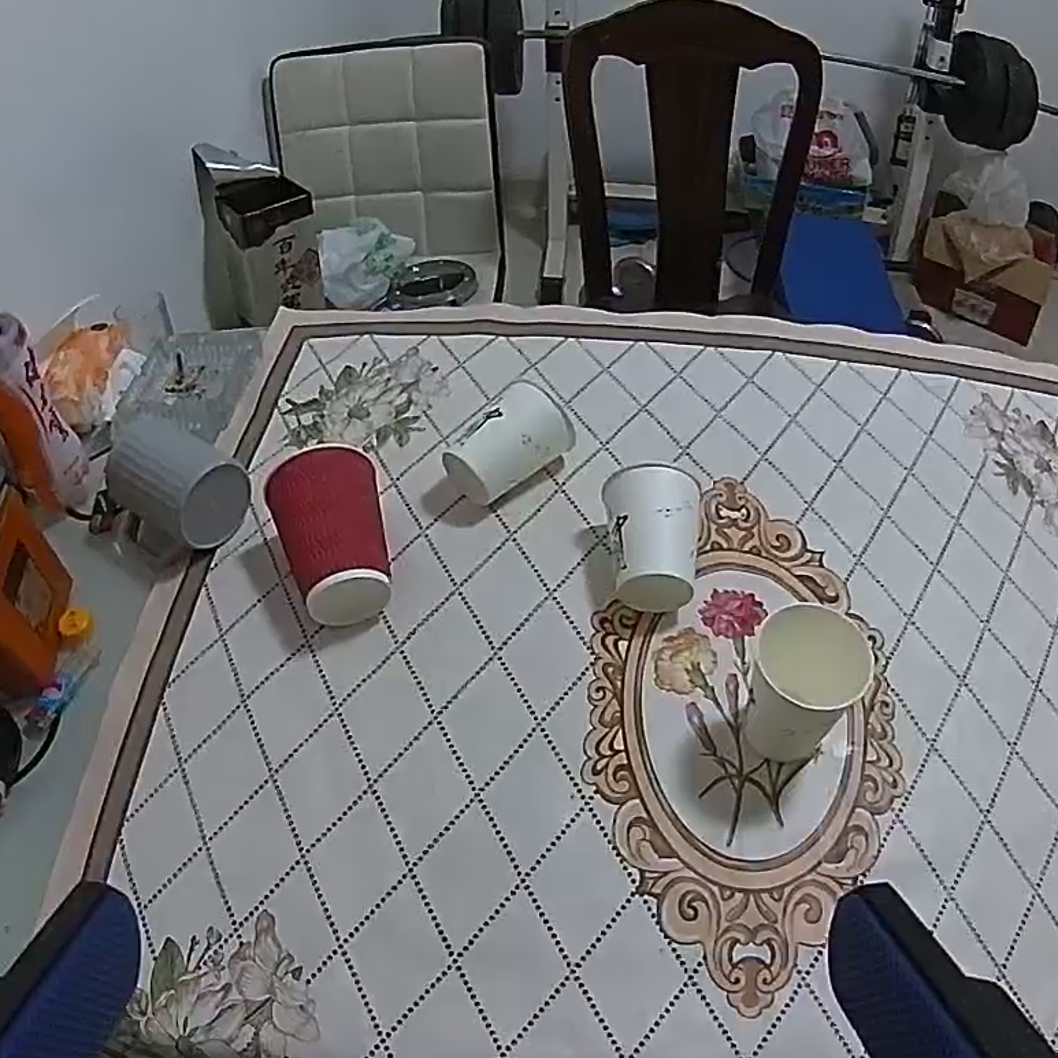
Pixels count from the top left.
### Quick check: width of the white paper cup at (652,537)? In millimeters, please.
58

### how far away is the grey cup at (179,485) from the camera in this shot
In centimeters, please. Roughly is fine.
59

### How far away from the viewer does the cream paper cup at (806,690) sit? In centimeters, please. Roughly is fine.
44

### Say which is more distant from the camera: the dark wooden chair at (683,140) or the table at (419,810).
dark wooden chair

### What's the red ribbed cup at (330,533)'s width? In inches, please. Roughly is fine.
3

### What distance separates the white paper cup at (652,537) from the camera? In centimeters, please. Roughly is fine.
55

